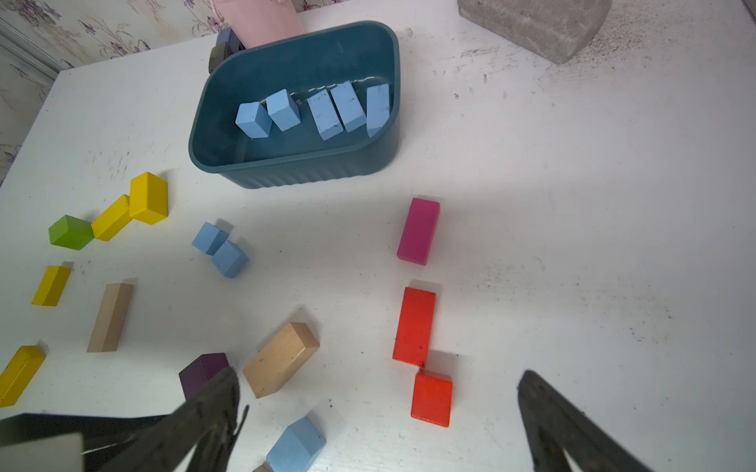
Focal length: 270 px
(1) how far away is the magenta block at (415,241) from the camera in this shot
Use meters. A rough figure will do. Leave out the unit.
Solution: 0.26
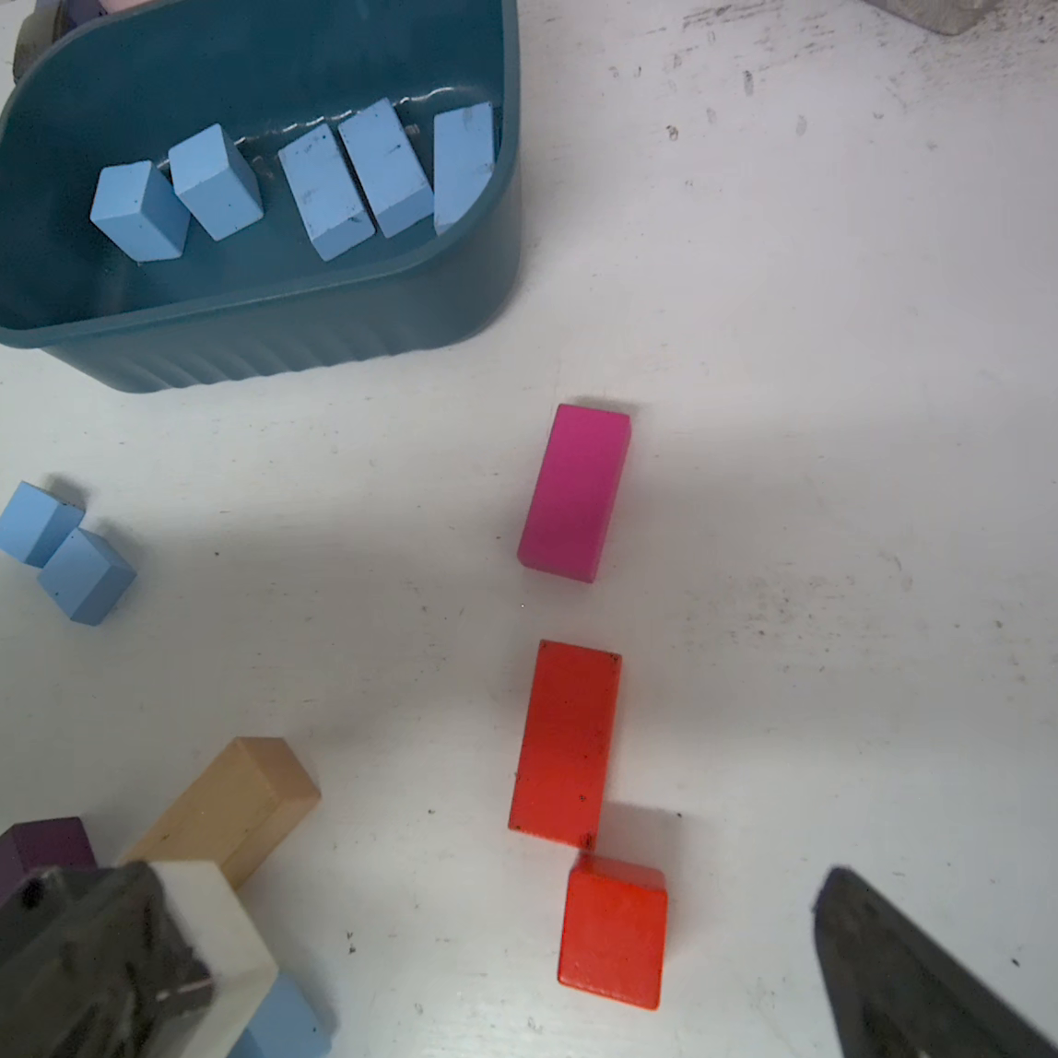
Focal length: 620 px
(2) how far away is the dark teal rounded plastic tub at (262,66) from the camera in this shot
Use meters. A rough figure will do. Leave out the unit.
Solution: 0.31
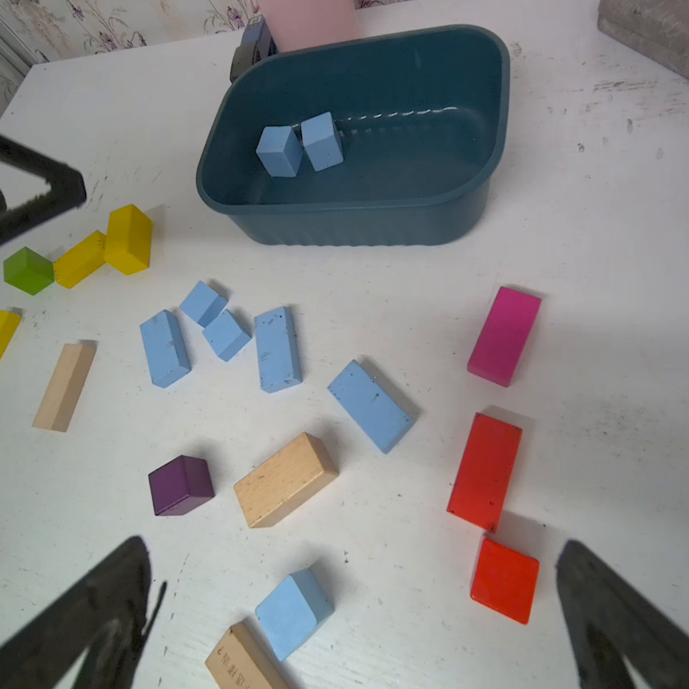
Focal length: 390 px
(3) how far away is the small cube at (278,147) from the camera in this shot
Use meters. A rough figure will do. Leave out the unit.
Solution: 0.36
